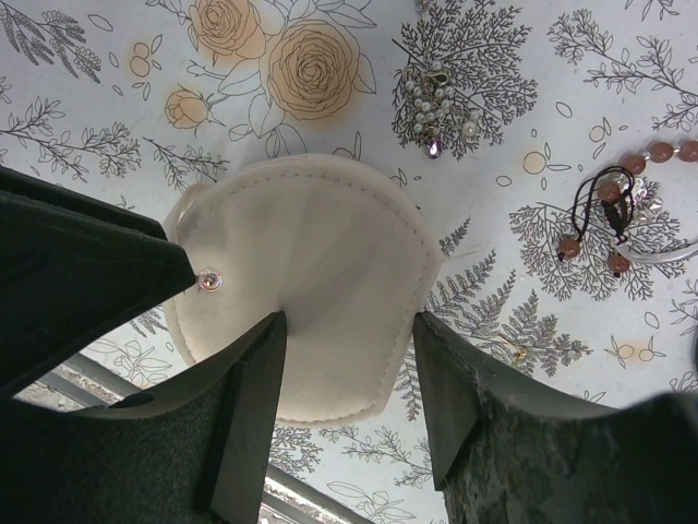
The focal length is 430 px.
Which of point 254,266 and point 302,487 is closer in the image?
point 254,266

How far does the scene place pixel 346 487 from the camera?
228 mm

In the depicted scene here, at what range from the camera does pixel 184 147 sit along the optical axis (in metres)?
0.189

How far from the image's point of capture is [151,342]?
218 millimetres

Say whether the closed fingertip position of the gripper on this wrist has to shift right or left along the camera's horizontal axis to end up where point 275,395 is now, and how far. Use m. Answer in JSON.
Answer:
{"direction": "left", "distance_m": 0.022}

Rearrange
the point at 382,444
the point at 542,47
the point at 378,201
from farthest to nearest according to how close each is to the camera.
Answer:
the point at 382,444 > the point at 542,47 > the point at 378,201

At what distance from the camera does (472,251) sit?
18.7 centimetres

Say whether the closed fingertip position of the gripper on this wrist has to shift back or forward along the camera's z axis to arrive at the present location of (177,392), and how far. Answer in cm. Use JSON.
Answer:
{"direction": "back", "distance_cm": 7.1}

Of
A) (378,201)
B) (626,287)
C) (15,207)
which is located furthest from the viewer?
(626,287)

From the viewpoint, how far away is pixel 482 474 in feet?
0.236

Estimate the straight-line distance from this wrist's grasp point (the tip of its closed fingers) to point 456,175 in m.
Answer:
0.078

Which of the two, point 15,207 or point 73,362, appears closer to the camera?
point 15,207

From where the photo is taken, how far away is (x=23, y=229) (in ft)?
0.293

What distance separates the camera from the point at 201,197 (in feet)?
0.450

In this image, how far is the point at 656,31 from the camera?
158 mm

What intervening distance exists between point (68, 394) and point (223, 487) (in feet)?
0.679

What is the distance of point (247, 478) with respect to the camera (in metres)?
0.093

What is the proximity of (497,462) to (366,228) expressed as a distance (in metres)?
0.085

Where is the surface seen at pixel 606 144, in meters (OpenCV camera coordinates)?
(0.102, -0.049, 0.169)

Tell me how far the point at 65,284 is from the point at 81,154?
12.6cm

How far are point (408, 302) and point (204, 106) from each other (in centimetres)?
12.2

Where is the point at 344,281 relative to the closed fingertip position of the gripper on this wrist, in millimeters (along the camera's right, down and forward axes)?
(-2, -14, -7)

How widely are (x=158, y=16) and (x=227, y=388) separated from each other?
0.548ft

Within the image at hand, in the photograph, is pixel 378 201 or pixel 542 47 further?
pixel 542 47

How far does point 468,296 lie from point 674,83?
0.373 ft

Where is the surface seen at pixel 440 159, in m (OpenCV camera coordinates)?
(0.036, -0.045, 0.178)

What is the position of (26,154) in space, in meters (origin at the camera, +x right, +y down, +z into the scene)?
(-0.153, -0.053, 0.198)
